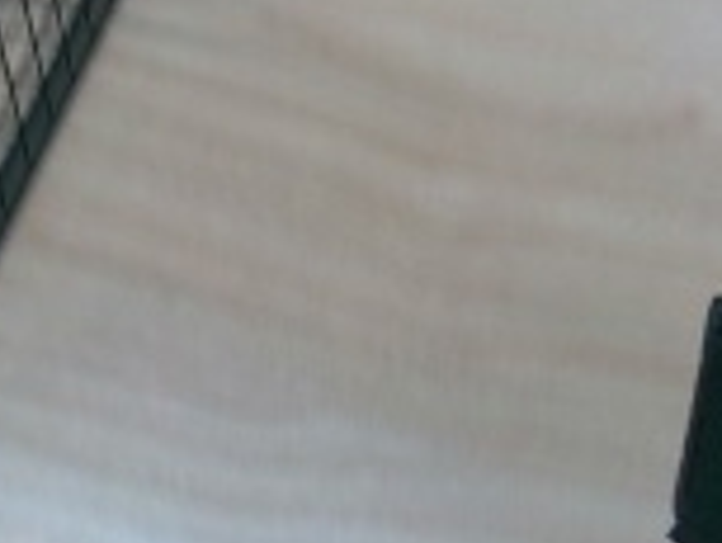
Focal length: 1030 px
* **further back: pixel (497,465) or pixel (318,82):** pixel (318,82)
* **which nearer pixel (615,35) or pixel (493,313):** pixel (493,313)
* **range to pixel (554,134) (inches):** 9.2
* **estimated depth of pixel (25,200) (inches):** 8.2
* **pixel (596,266) depth from viewpoint (inches):** 8.6
